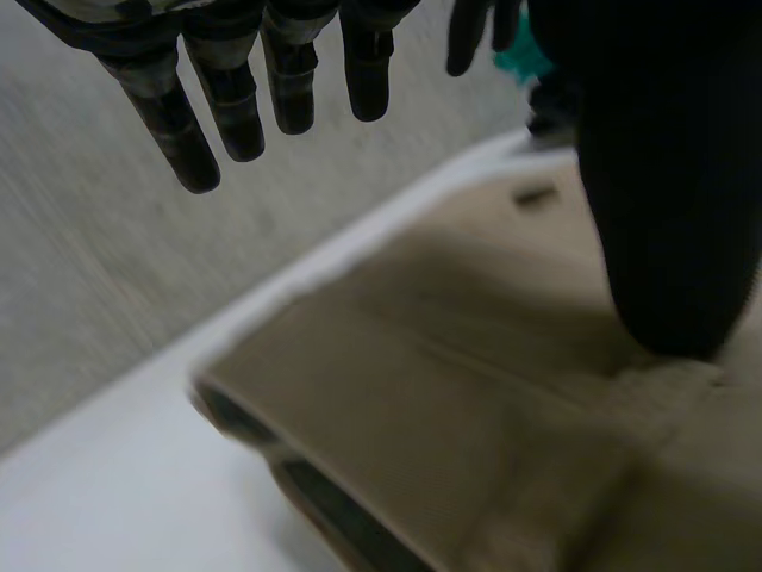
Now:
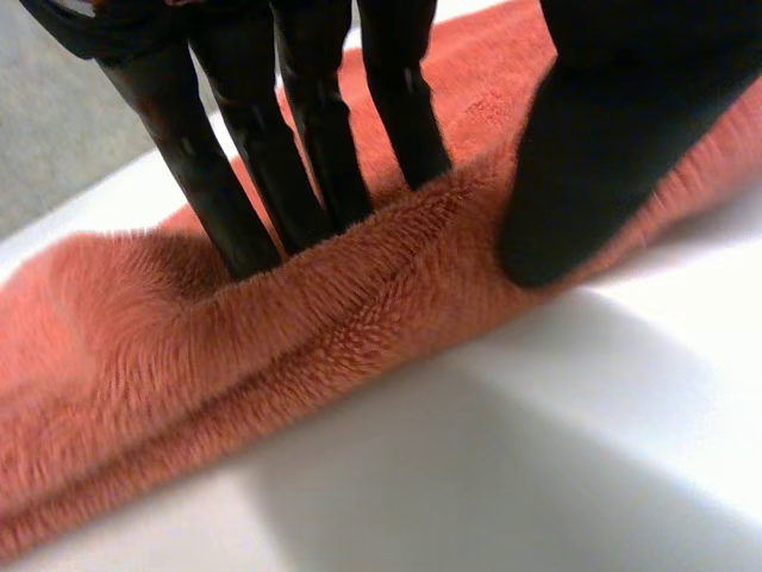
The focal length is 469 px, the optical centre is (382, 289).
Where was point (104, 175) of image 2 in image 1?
[22, 448]
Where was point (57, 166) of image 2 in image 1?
out of view
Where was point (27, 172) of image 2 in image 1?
out of view
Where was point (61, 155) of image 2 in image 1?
out of view
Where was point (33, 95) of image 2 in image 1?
out of view
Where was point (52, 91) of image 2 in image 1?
out of view
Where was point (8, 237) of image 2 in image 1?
out of view
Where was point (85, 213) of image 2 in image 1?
out of view
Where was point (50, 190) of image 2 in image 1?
out of view
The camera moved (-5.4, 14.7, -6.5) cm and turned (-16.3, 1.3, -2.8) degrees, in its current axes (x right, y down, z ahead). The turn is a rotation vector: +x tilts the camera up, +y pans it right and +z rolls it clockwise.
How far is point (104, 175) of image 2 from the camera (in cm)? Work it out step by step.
In image 1: (22, 448)
Lens distortion: small
Corrected for the turn = (22, 448) rotated by (16.3, -1.3, 2.8) degrees = (19, 293)
Parallax in y = 293 − 175 = 118 px
Pixels from centre = 293 − 289 = 4 px
Depth = (focal length × move down − pixels from centre × move ahead) / parallax = (469 × 14.7 − 4 × (-6.5)) / 118 = (6894.3 − (-26)) / 118 = 6920.3 / 118 = 58.6 cm
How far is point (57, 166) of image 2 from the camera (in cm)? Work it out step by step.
In image 1: out of view, so can't triangulate
Estimated depth ≈ 54.5 cm
